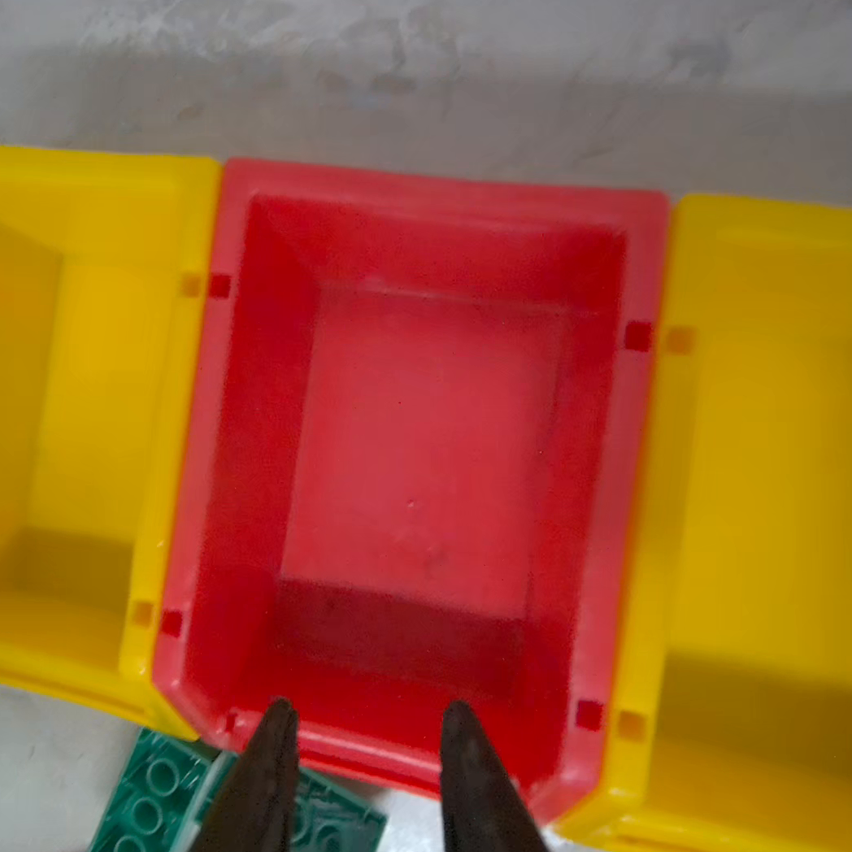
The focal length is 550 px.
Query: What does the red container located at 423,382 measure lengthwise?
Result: 0.176 m.
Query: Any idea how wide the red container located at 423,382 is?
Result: 0.117 m.
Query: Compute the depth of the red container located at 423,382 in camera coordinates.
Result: 0.214 m.
